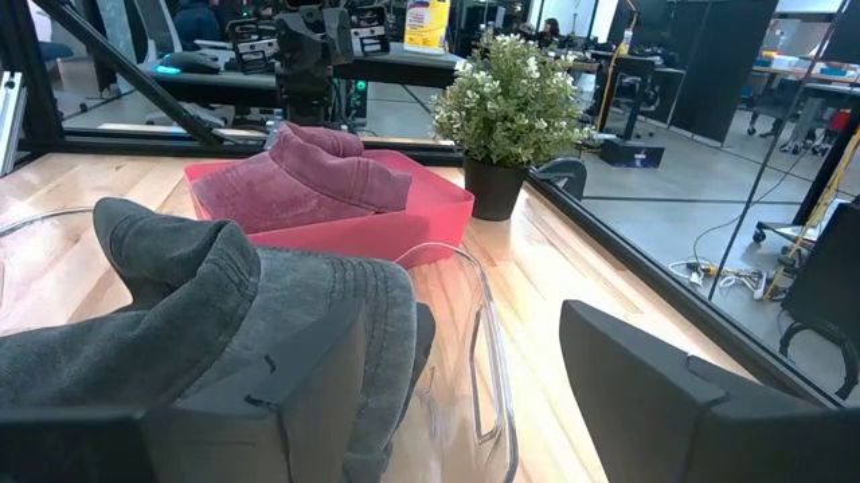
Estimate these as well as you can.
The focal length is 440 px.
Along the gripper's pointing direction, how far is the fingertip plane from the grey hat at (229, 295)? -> roughly 2.7 inches
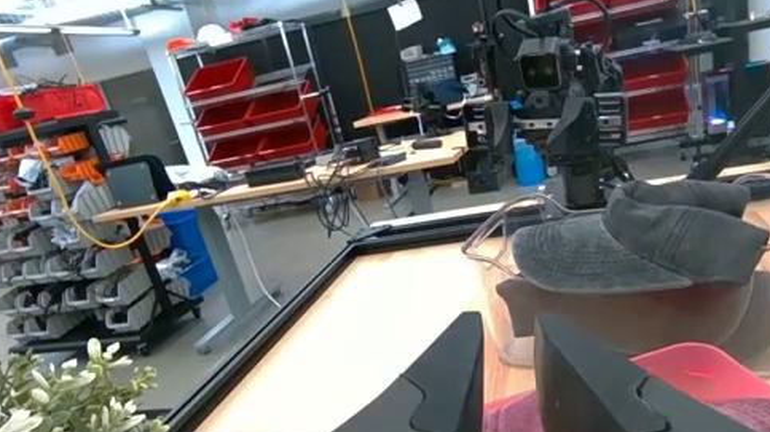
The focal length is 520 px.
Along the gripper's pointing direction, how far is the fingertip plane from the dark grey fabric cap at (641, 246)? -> roughly 9.9 inches
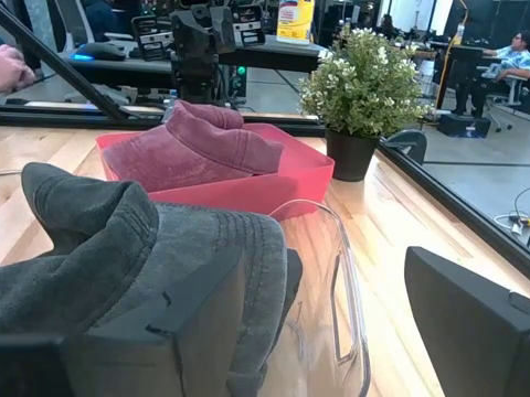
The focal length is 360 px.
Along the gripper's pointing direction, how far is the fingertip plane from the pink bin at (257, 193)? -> roughly 11.1 inches
